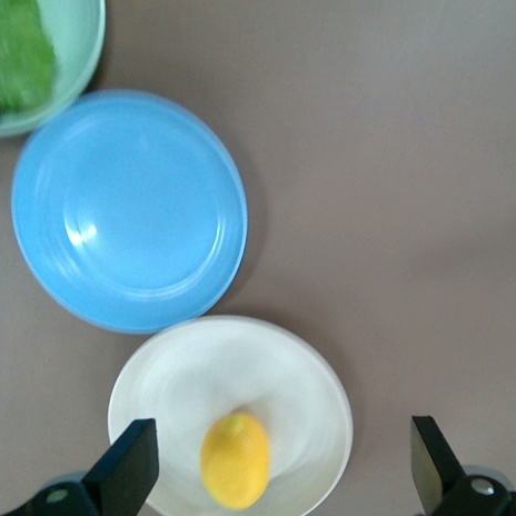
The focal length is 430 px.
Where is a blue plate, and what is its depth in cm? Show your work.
Position in the image: (128, 200)
Opposite edges: (57, 115), (204, 310)
Span in the image = √((204 − 57)² + (310 − 115)²) = 244 px
True span ≈ 19.7 cm
Depth = focal length × true span / span in the image = 430 × 19.7 / 244 = 34.7 cm
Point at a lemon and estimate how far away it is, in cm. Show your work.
Position in the image: (237, 444)
Opposite edges: (235, 413), (235, 509)
Span in the image = 509 − 413 = 96 px
True span ≈ 8.2 cm
Depth = focal length × true span / span in the image = 430 × 8.2 / 96 = 36.7 cm
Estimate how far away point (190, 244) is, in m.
0.375
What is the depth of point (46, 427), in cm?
43.7
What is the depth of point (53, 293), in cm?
37.1
